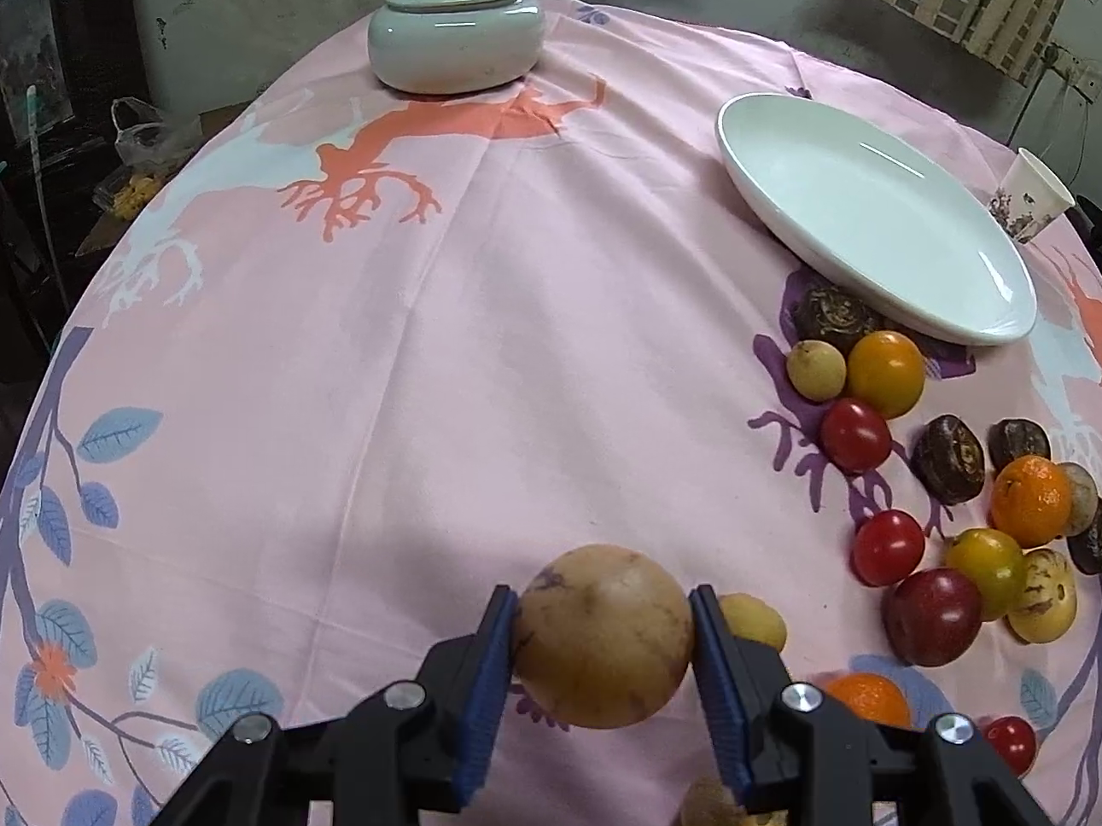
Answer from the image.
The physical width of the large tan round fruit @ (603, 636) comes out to 3.7 cm.
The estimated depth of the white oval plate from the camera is 31.0 cm.
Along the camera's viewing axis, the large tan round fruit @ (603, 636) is 9.9 cm out.
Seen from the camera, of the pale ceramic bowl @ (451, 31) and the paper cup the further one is the paper cup.
